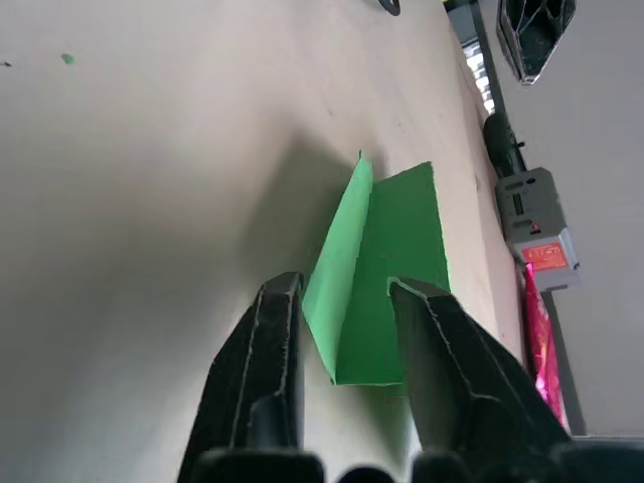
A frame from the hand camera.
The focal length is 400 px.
[request] Which is more close to camera, the surface at 461,135 or the surface at 327,98?
[reply] The closer one is the surface at 327,98.
[request] Of the surface at 305,165 and the surface at 554,222, which one is farther from the camera?
[reply] Looks like the surface at 554,222.
[request] Range to the surface at 137,430?
[reply] About 3.1 in.
[request] Range to the surface at 178,266?
[reply] Looks like 3.8 in.
[request] Give me the range from the camera to the surface at 397,245.
[reply] The surface at 397,245 sits about 6.5 in away.
[request] What is the true 3D distance from the surface at 554,222 to the surface at 461,135?
[reply] Around 5.7 in.
[request] distance from the surface at 397,245 to the surface at 178,266?
[reply] Estimated: 3.8 in.
